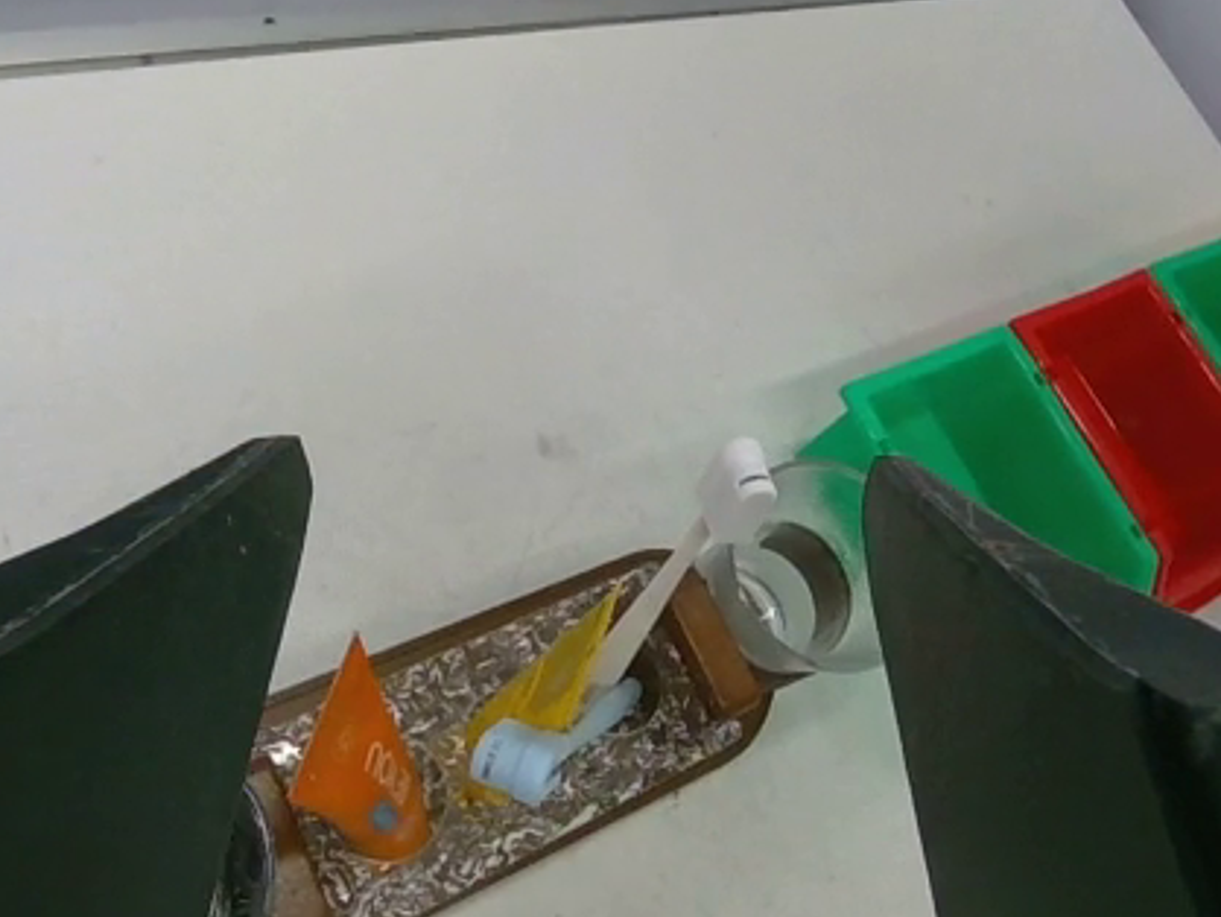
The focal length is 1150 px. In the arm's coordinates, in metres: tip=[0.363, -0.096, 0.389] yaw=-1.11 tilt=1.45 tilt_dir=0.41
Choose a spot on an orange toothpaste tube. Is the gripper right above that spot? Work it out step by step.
Orange toothpaste tube: at (363, 781)
Where the gripper would land: (352, 775)
Error right in the picture: about 0.004 m
Error up in the picture: about 0.000 m
Picture right, in the arm's axes = (cos(yaw), sin(yaw)) = (cos(-1.11), sin(-1.11)) = (0.445, -0.896)
Picture up, in the arm's axes = (-sin(yaw), cos(yaw)) = (0.896, 0.445)
Move = error right * picture right + error up * picture up = 0.004 * (0.445, -0.896) + 0.000 * (0.896, 0.445) = (0.002, -0.004) m
Target = tip + move = (0.363, -0.096) + (0.002, -0.004) = (0.365, -0.100) m
Length of the move = sqrt(0.002^2 + (-0.004)^2) = 0.004 m
Lined up (within 0.02 m)? 0.004 < 0.02, so yes
